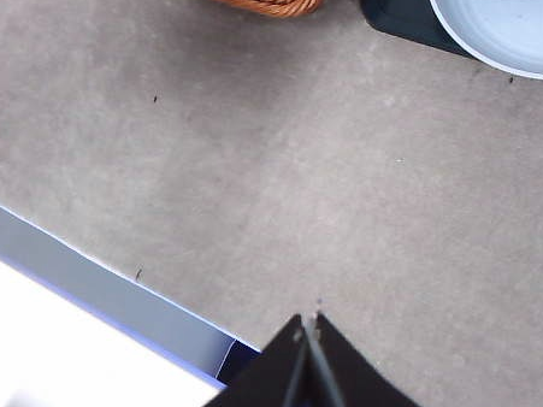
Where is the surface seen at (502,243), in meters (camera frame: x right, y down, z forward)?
(0.156, 0.027, 0.356)

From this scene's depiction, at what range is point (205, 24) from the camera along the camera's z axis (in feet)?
1.649

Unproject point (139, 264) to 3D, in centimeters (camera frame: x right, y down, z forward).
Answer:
(-11.3, 5.2, 47.1)

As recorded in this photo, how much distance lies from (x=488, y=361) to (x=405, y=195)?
0.127 metres

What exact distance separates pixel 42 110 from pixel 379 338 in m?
0.399

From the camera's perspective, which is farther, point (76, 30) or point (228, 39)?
point (76, 30)

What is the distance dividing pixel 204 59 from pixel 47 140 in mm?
178

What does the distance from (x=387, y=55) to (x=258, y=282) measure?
8.01 inches

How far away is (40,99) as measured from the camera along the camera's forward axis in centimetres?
56.3

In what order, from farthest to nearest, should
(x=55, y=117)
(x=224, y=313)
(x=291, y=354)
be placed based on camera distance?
(x=55, y=117)
(x=224, y=313)
(x=291, y=354)

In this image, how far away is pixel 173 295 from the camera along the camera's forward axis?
1.479 feet

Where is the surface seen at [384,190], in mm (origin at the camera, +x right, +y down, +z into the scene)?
(84, -9, 399)

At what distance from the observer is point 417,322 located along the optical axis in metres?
0.367

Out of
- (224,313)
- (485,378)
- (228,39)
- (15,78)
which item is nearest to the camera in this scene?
(485,378)

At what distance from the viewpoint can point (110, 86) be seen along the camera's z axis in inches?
20.91

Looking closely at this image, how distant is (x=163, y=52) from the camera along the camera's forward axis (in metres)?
0.514

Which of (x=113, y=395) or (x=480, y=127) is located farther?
(x=113, y=395)

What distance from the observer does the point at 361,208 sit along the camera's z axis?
15.85 inches

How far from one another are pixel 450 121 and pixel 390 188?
0.065 metres

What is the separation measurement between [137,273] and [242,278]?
0.100 meters

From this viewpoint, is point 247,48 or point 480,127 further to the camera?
point 247,48

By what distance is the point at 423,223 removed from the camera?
0.382 m

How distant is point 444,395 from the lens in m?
0.349
